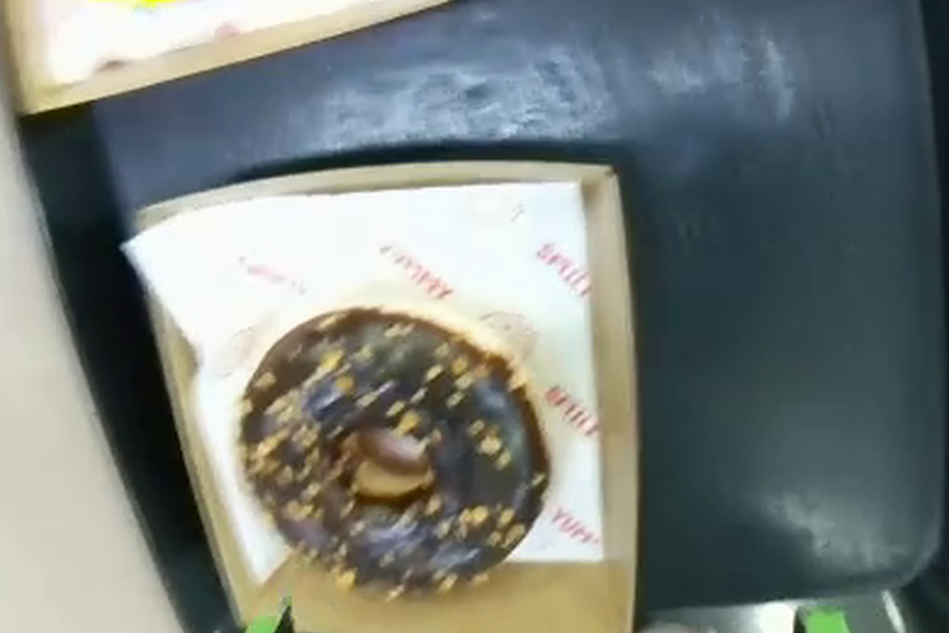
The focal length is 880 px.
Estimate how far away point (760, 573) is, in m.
0.285
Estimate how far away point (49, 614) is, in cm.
34.6
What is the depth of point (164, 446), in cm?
28.4
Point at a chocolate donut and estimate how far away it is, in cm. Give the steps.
Location: (392, 446)
Edges: (244, 464), (544, 436)
Size in pixels = √((544 - 244)² + (464 - 436)²) = 301 px
True size ≈ 8.8 cm
Distance = focal length × true size / size in pixels = 880 × 8.8 / 301 = 25.7 cm
